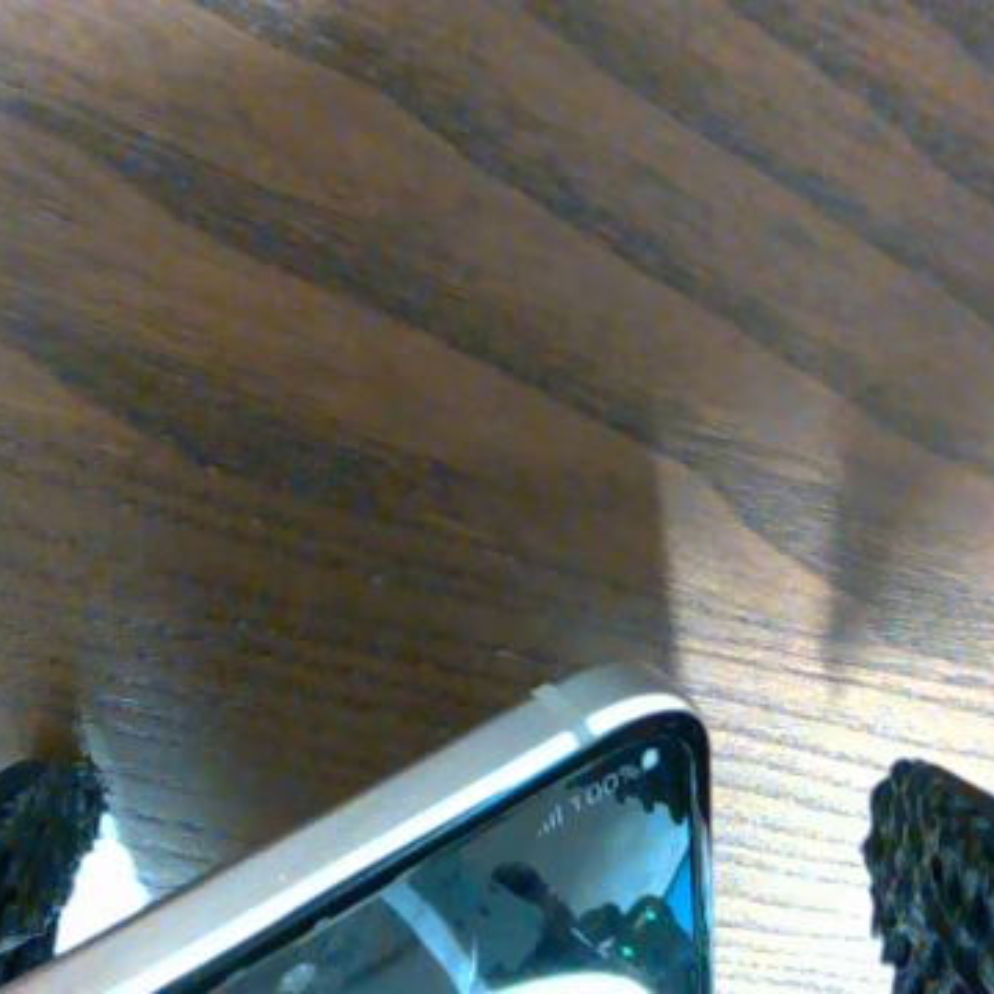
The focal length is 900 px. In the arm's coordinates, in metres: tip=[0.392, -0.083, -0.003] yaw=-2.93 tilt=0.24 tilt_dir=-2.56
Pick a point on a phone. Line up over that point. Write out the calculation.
Phone: at (503, 879)
Going straight down, the gripper lands at: (449, 757)
Offset right in the picture ≈ -0.002 m
Offset up in the picture ≈ 0.015 m (measured parallel to the ground, though from here the point appears below the landing spot)
Picture right, in the arm's axes = (cos(yaw), sin(yaw)) = (cos(-2.93), sin(-2.93)) = (-0.978, -0.210)
Picture up, in the arm's axes = (-sin(yaw), cos(yaw)) = (0.210, -0.978)
Move = offset right × picture right + offset up × picture up = -0.002 × (-0.978, -0.210) + 0.015 × (0.210, -0.978) = (0.005, -0.014) m
New position = tip + move = (0.392, -0.083) + (0.005, -0.014) = (0.397, -0.097) m
Length of the move = √(0.005² + (-0.014)²) = 0.015 m
Lined up before moving (within 0.02 m)? 0.015 < 0.02, so yes
